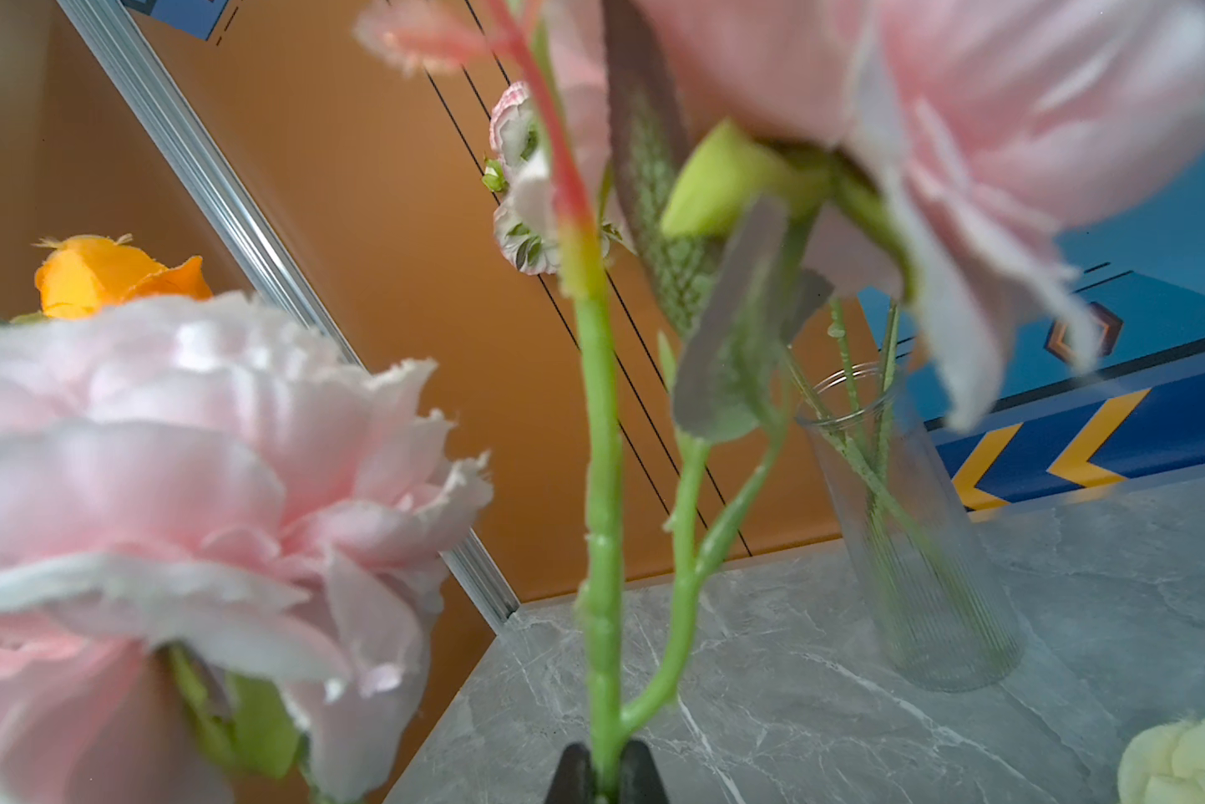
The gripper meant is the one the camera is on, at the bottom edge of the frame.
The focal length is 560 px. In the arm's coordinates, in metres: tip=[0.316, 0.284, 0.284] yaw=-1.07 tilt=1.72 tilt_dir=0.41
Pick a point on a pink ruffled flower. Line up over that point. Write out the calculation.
Pink ruffled flower: at (124, 482)
Spot straight below the gripper: (597, 768)
Error right in the picture ~ -0.022 m
Error up in the picture ~ -0.012 m, after correcting for the viewing angle (in raw pixels, the point is above the landing spot)
Picture right, in the arm's axes = (cos(yaw), sin(yaw)) = (cos(-1.07), sin(-1.07)) = (0.480, -0.877)
Picture up, in the arm's axes = (-sin(yaw), cos(yaw)) = (0.877, 0.480)
Move = error right * picture right + error up * picture up = -0.022 * (0.480, -0.877) + (-0.012) * (0.877, 0.480) = (-0.021, 0.014) m
Target = tip + move = (0.316, 0.284) + (-0.021, 0.014) = (0.295, 0.298) m
Length of the move = sqrt((-0.021)**2 + 0.014**2) = 0.025 m
Lined up before moving (within 0.02 m)? 0.025 >= 0.02, so no
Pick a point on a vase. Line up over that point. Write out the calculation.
Vase: at (959, 628)
Spot straight below the gripper: (597, 768)
Error right in the picture ~ 0.135 m
Error up in the picture ~ 0.245 m
Picture right, in the arm's axes = (cos(yaw), sin(yaw)) = (cos(-1.07), sin(-1.07)) = (0.480, -0.877)
Picture up, in the arm's axes = (-sin(yaw), cos(yaw)) = (0.877, 0.480)
Move = error right * picture right + error up * picture up = 0.135 * (0.480, -0.877) + 0.245 * (0.877, 0.480) = (0.280, -0.001) m
Target = tip + move = (0.316, 0.284) + (0.280, -0.001) = (0.596, 0.283) m
Length of the move = sqrt(0.280**2 + (-0.001)**2) = 0.280 m
Lined up before moving (within 0.02 m)? 0.280 >= 0.02, so no
